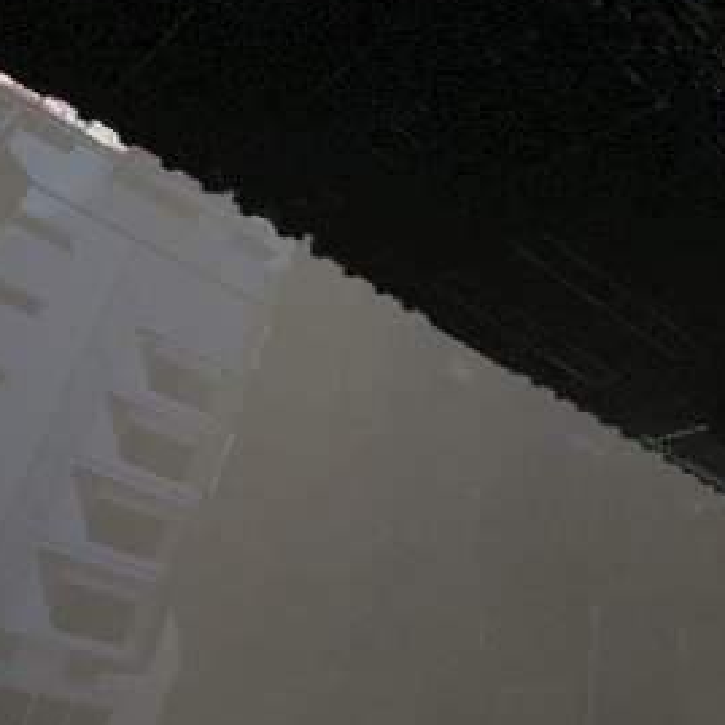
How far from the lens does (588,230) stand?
7.76 meters

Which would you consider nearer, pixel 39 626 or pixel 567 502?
pixel 567 502

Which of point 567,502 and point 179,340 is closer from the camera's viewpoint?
point 567,502

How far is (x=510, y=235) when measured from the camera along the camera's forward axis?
8101 mm

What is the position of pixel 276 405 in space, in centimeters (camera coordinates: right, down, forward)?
(-702, 314, 8055)

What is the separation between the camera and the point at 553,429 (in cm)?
4905

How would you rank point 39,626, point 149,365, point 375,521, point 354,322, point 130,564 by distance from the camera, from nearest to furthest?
point 375,521 → point 39,626 → point 130,564 → point 149,365 → point 354,322

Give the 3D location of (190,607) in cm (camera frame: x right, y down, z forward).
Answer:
(-1277, 1848, 7564)

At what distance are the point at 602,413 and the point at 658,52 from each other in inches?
243

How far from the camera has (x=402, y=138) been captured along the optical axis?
7225mm

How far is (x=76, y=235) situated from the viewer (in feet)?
243

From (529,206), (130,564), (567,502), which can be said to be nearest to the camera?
(529,206)

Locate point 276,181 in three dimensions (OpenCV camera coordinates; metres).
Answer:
(-0.77, -1.74, 8.18)

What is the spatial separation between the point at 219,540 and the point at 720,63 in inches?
2976

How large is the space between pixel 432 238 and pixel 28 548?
64.4 meters

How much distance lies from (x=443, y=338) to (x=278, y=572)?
2074cm

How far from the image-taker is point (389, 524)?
5770cm

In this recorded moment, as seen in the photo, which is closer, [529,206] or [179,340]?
[529,206]

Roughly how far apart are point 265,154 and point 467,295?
269 centimetres

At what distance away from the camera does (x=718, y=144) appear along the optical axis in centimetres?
646

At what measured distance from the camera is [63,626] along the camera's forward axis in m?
68.0

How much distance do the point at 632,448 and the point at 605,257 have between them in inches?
1677

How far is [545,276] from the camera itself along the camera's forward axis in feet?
28.1
